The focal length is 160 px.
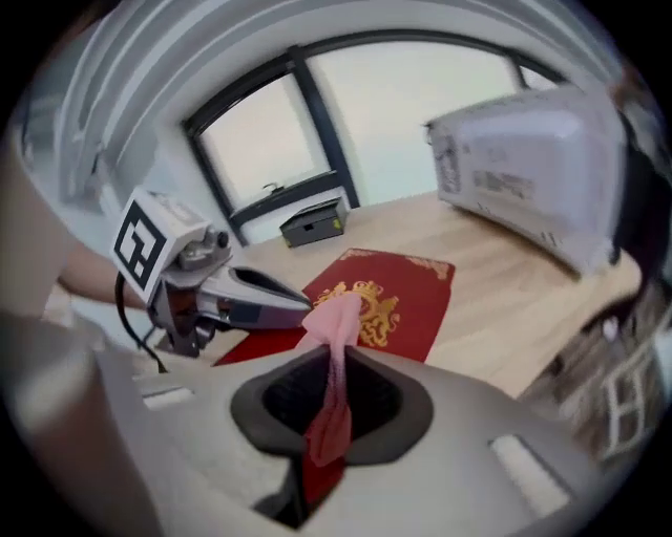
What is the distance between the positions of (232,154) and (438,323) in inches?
54.73

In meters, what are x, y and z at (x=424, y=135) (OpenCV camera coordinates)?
(0.559, -0.848, 0.755)

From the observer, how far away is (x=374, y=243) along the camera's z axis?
37.0 cm

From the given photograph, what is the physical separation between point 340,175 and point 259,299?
937 millimetres

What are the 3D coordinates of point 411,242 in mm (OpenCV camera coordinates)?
(161, -56, 322)

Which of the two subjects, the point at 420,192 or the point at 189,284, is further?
the point at 420,192

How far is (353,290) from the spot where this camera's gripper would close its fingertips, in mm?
83

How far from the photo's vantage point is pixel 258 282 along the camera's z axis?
167 millimetres

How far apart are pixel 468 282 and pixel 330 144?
0.947 meters

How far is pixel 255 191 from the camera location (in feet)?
3.303

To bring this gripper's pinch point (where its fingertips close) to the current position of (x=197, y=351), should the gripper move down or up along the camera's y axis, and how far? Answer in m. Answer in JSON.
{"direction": "down", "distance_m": 0.031}

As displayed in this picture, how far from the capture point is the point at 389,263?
201 millimetres

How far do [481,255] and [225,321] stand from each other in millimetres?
368

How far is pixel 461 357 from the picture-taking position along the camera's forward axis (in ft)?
0.407

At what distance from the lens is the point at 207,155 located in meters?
0.805

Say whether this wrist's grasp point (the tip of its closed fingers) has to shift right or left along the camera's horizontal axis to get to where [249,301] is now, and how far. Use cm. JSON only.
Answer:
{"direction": "left", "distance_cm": 6.2}

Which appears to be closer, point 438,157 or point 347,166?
point 438,157

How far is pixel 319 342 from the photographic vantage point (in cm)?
10.6

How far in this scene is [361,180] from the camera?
0.944 metres

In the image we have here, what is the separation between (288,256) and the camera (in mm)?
474

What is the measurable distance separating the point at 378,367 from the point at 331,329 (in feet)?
0.134

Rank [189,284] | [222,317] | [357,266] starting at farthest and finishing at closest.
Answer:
[357,266] → [222,317] → [189,284]

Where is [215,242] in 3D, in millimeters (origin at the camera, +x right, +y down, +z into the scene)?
(-113, -24, 127)

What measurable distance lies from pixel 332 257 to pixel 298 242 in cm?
18.5

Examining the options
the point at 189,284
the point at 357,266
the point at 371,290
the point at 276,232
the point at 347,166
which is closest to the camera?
the point at 189,284

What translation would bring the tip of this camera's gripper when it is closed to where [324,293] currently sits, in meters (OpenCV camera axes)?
(-0.008, -0.023, 0.088)

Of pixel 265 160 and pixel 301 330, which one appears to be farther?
pixel 265 160
